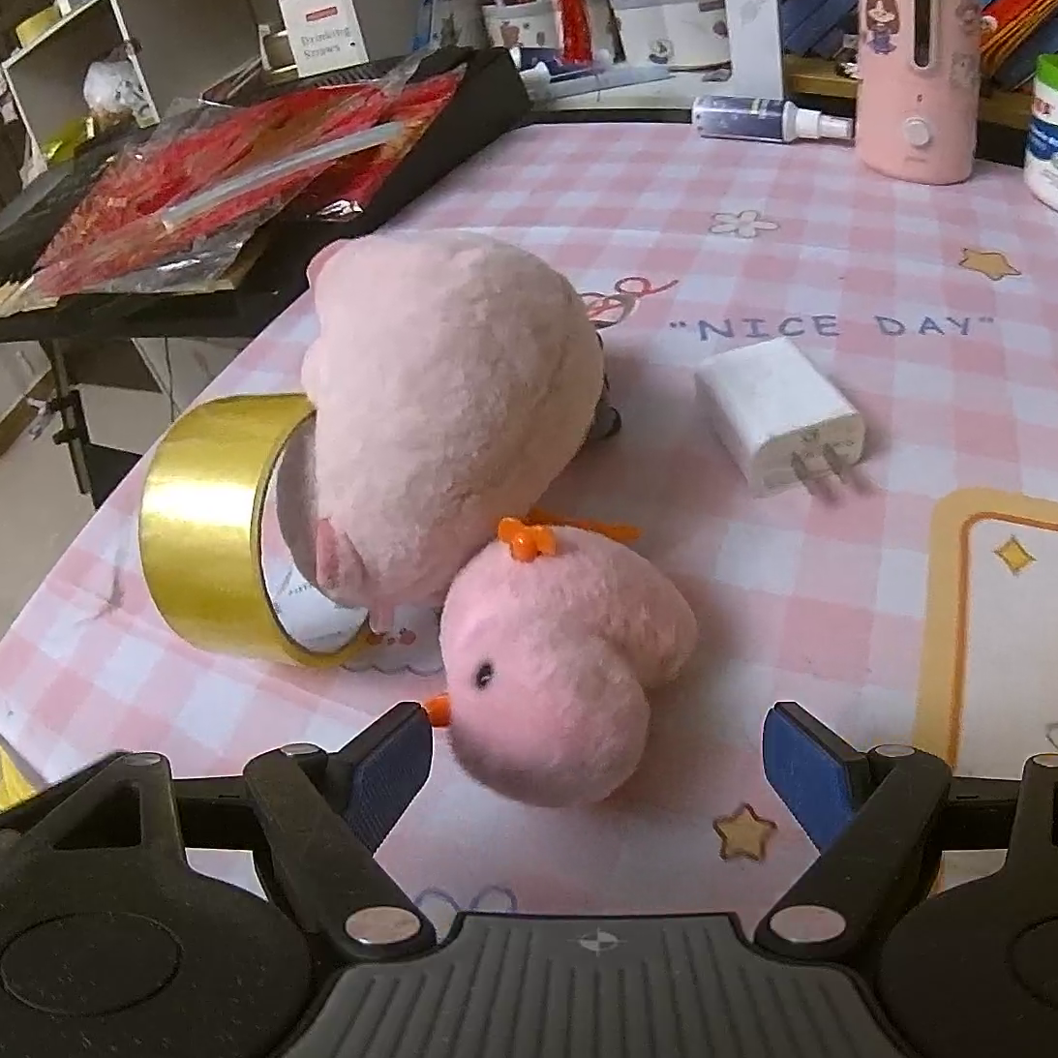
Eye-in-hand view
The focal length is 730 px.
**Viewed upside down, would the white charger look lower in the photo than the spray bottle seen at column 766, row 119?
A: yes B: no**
B

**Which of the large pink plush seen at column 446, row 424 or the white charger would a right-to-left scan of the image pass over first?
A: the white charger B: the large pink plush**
A

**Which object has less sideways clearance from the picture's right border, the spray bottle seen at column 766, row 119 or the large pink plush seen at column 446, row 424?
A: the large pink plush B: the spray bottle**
B

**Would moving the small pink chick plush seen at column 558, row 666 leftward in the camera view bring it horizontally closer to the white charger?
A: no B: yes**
A

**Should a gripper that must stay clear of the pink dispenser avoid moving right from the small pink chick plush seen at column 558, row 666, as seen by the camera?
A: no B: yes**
B

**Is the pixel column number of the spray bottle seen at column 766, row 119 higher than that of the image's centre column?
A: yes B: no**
A

